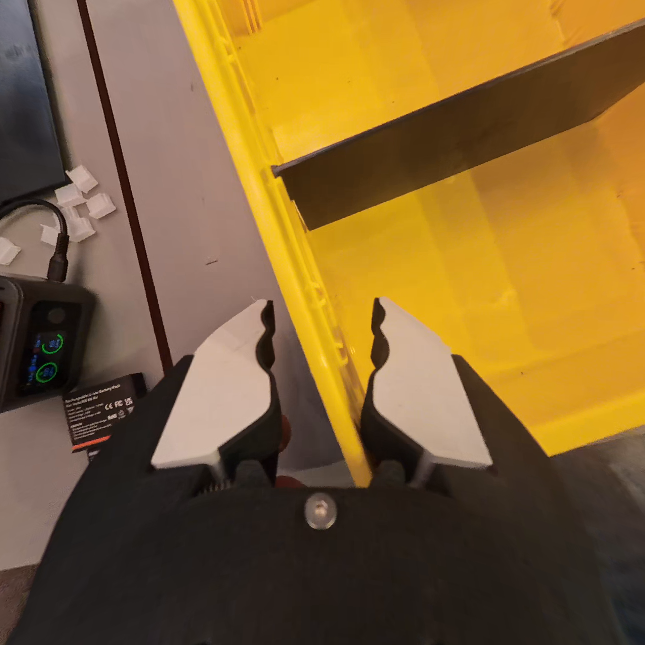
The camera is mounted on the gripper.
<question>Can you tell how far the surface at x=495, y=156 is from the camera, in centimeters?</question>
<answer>That's 15.6 cm.</answer>
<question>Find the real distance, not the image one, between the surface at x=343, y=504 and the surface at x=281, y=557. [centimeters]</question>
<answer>About 1.3 cm.</answer>
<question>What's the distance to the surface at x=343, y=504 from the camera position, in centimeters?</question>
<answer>Looks like 5.0 cm.</answer>
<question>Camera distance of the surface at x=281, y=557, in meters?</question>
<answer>About 0.043 m.</answer>
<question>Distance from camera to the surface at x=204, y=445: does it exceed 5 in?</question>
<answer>No</answer>
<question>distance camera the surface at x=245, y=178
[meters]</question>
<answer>It's about 0.083 m away.</answer>
